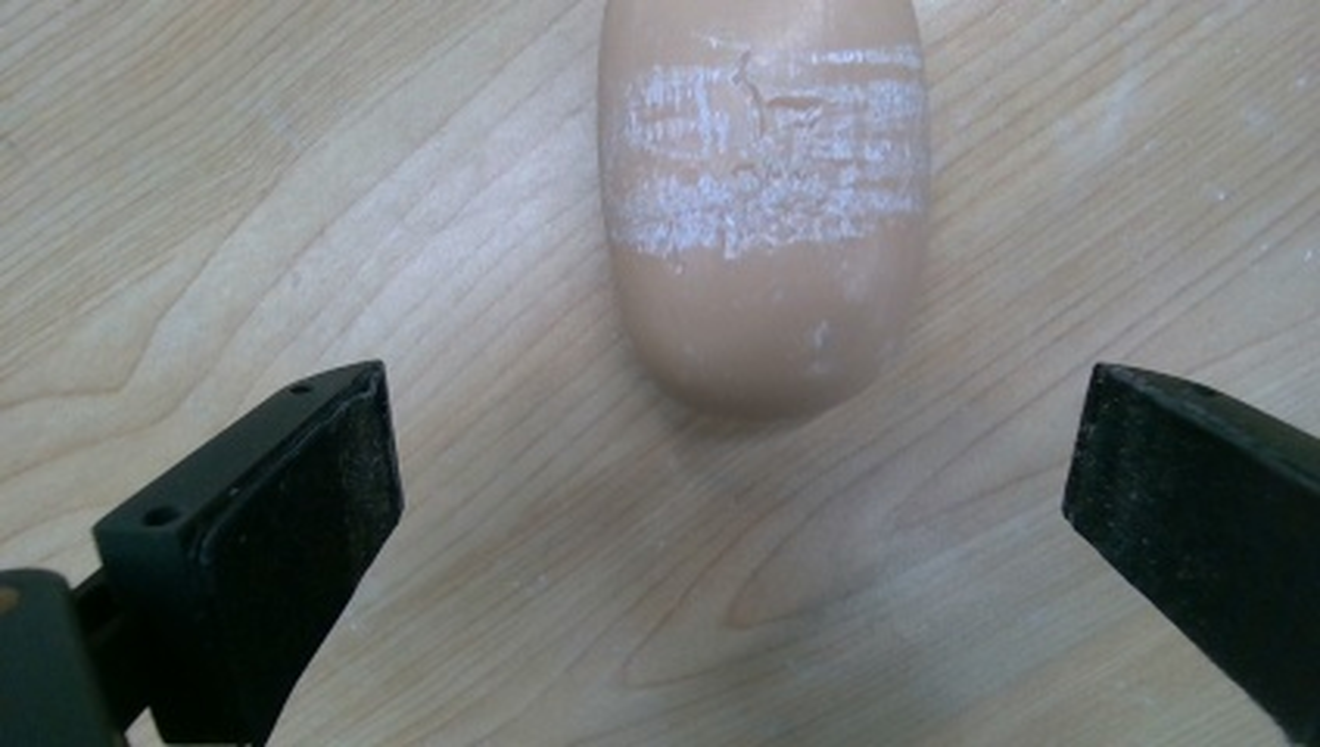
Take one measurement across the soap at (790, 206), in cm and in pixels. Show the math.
Actual size ≈ 5.5 cm
Edge pixels: (602, 206), (923, 206)
Size in pixels = 923 - 602 = 321 px
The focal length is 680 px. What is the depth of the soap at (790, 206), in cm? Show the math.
Depth = focal length * actual size / size in pixels = 680 * 5.5 / 321 = 11.7 cm
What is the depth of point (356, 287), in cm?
14.3
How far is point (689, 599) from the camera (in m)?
0.149
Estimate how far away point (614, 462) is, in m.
0.146
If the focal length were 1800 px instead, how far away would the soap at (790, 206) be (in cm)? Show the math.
Depth = focal length * actual size / size in pixels = 1800 * 5.5 / 321 = 30.8 cm
